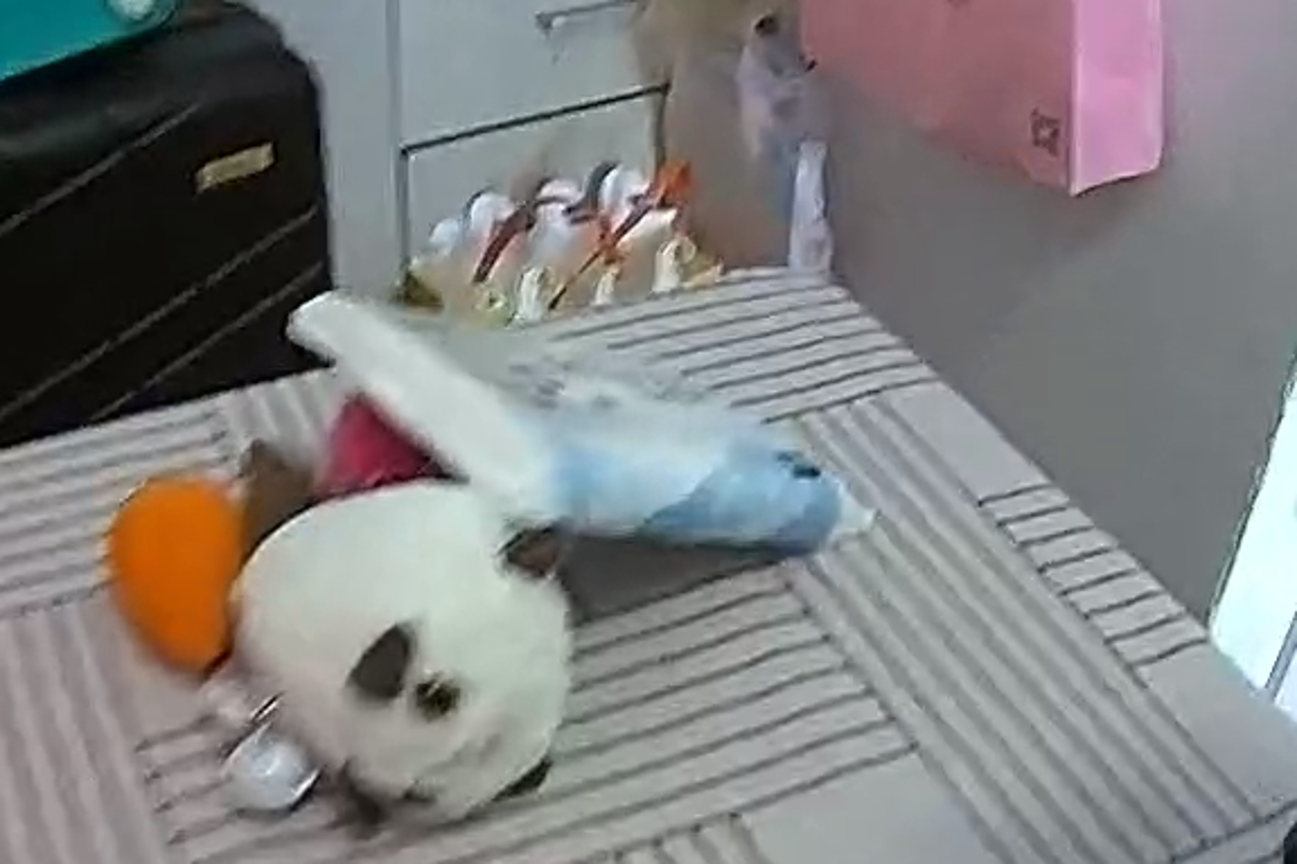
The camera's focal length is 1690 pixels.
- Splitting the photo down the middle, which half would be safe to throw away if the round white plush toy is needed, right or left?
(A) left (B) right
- B
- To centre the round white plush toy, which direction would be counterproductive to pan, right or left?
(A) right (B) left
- A
